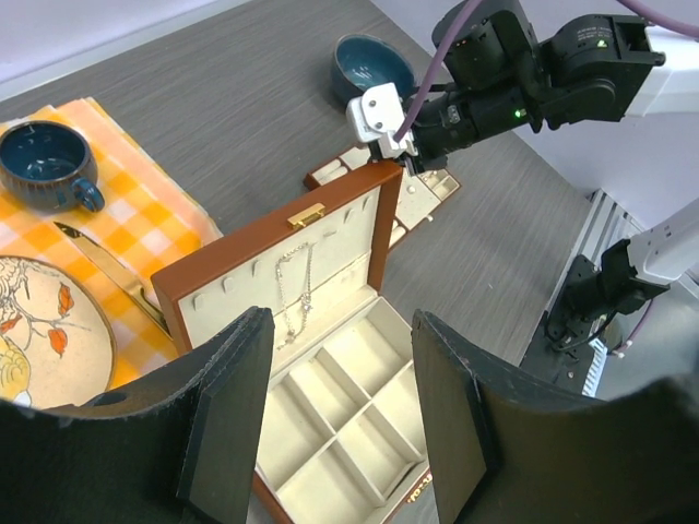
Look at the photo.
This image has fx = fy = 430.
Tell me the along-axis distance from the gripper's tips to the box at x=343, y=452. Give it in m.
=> 0.055 m.
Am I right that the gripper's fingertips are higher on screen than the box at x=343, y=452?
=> Yes.
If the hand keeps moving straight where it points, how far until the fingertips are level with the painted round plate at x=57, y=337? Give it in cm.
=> 12.5 cm.
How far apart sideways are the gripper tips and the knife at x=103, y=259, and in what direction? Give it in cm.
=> 25.9 cm to the left.
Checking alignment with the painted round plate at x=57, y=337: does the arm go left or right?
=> Left.
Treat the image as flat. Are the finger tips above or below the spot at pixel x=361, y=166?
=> Below.
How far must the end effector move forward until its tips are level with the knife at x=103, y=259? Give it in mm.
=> 215 mm.
